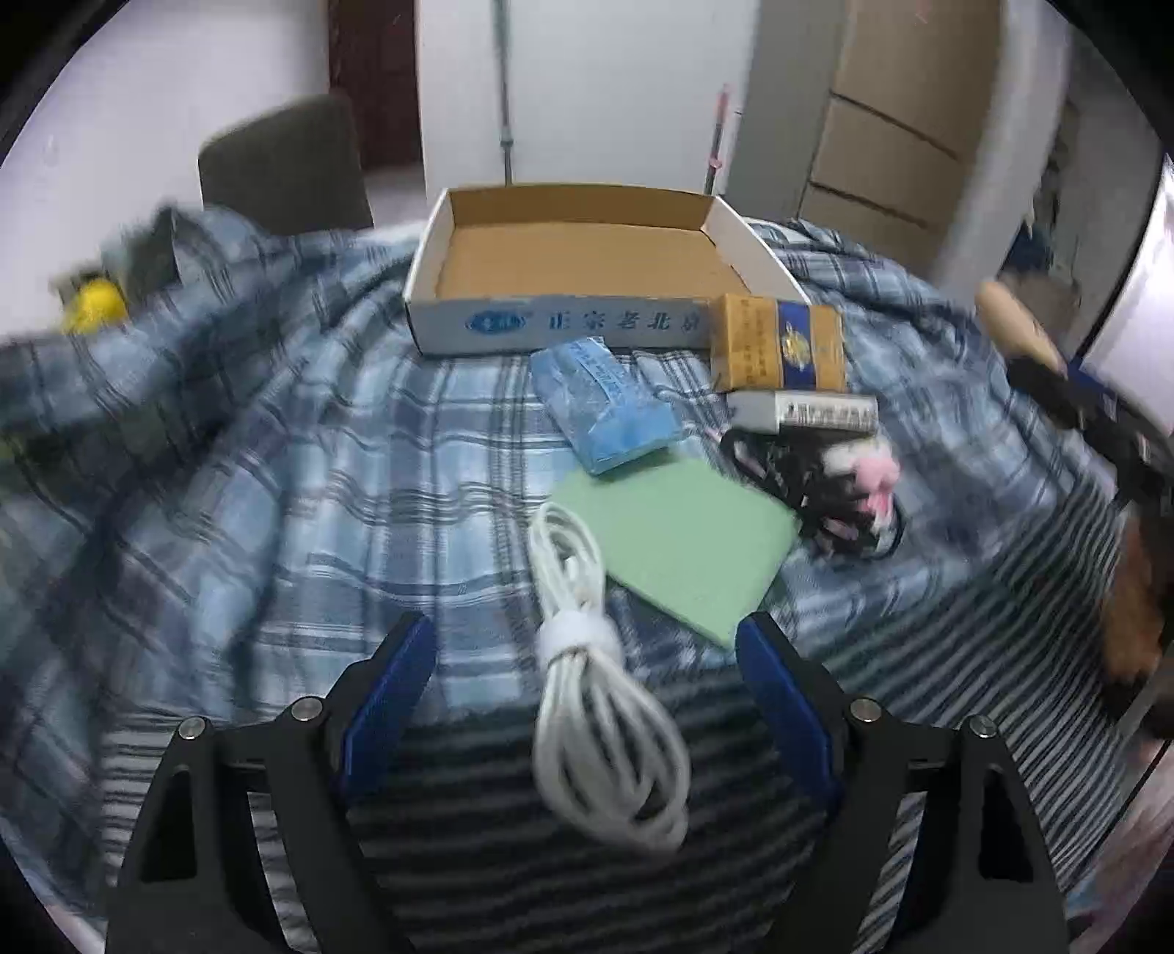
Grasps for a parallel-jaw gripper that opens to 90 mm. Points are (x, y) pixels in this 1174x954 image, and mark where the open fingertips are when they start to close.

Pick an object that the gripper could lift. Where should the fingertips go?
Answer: [[790, 385], [812, 486]]

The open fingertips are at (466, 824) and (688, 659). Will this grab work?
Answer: Yes

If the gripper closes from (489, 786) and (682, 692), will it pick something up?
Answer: Yes

